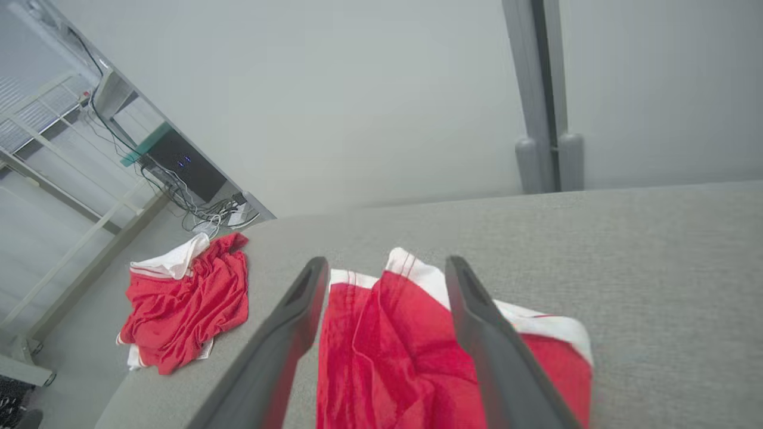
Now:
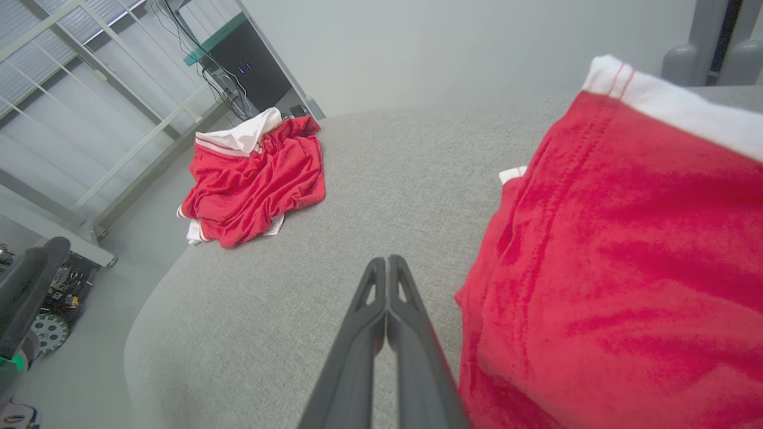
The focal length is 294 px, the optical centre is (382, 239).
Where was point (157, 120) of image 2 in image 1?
[96, 218]
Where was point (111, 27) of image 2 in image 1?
[42, 135]
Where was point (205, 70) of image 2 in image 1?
[143, 168]
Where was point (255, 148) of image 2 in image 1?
[186, 272]
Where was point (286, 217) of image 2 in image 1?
[215, 339]
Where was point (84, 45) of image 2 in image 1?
[14, 154]
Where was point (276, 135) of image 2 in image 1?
[206, 257]
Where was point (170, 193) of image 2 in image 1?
[112, 291]
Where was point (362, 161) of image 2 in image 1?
[279, 278]
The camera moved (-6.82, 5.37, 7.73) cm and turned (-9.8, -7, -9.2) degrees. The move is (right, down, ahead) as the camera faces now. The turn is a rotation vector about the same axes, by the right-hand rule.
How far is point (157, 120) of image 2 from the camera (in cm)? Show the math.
In image 1: (96, 218)
Lens distortion: too large to triangulate
Depth by eye ≈ 216.8 cm
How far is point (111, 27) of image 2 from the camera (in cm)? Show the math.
In image 1: (42, 135)
Lens distortion: too large to triangulate
Depth by eye ≈ 186.0 cm
